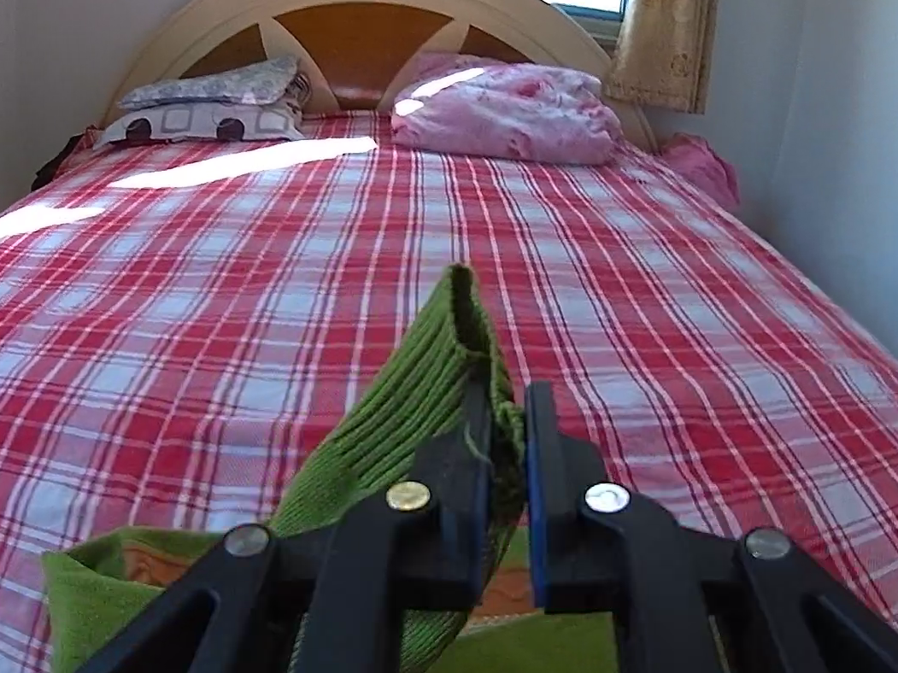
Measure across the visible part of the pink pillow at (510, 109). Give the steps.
True size ≈ 57.9 cm
Endpoints: (396, 98), (618, 121)
Size in the image = √((618 - 396)² + (121 - 98)²) = 223 px
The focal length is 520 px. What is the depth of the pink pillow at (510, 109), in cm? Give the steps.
Distance from the camera = focal length × true size / size in the image = 520 × 57.9 / 223 = 135.0 cm
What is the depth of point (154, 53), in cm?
133.2
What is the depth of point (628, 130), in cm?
170.7
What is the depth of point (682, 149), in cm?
162.8
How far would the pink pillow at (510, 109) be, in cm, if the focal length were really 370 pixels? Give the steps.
Distance from the camera = focal length × true size / size in the image = 370 × 57.9 / 223 = 96.1 cm
